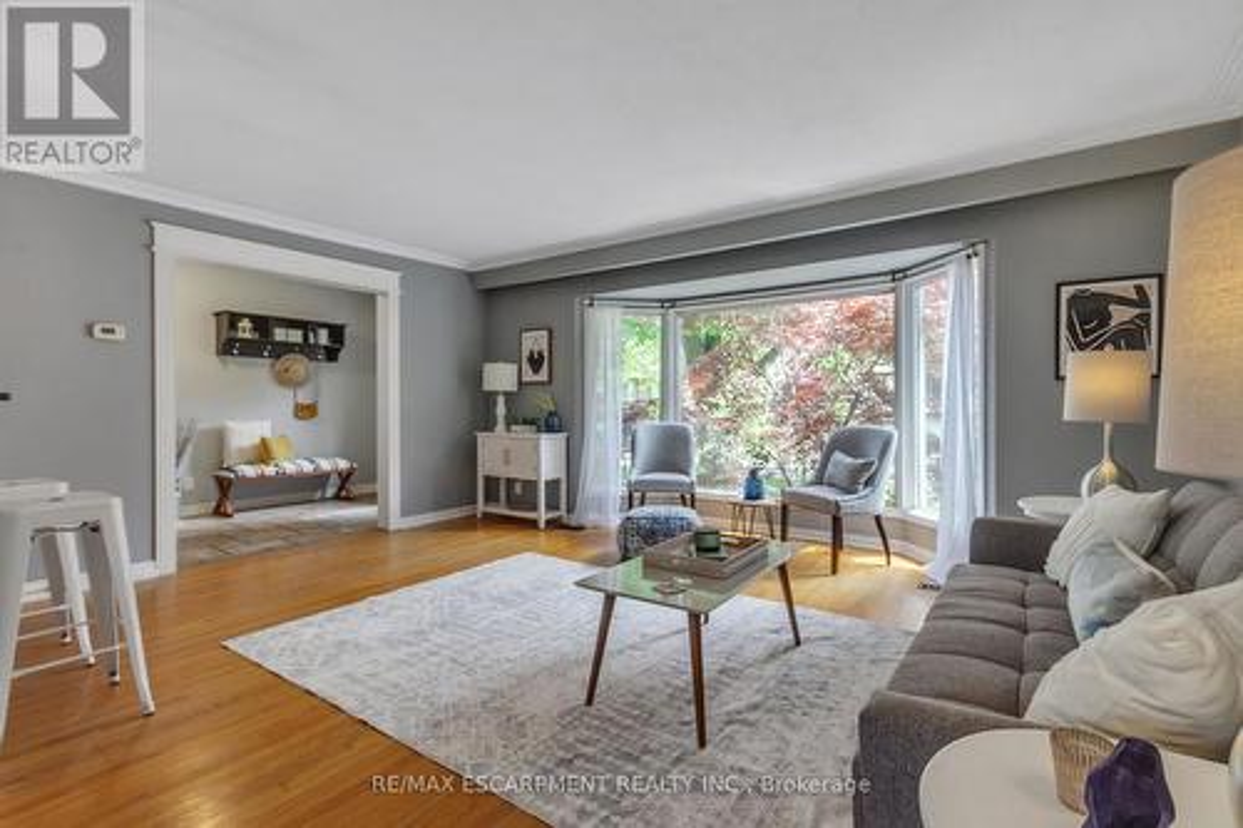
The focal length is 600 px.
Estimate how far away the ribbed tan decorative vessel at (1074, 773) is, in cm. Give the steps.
Opposite edges: (1080, 728), (1080, 814)
Physical size ≈ 11.3 cm
Size in the image = 814 - 728 = 86 px
Distance = focal length · physical size / size in the image = 600 · 11.3 / 86 = 78.8 cm
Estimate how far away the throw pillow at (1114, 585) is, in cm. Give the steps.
Opposite edges: (1074, 634), (1174, 582)
Physical size ≈ 29.1 cm
Size in the image = √((1174 - 1074)² + (634 - 582)²) = 113 px
Distance = focal length · physical size / size in the image = 600 · 29.1 / 113 = 154.5 cm
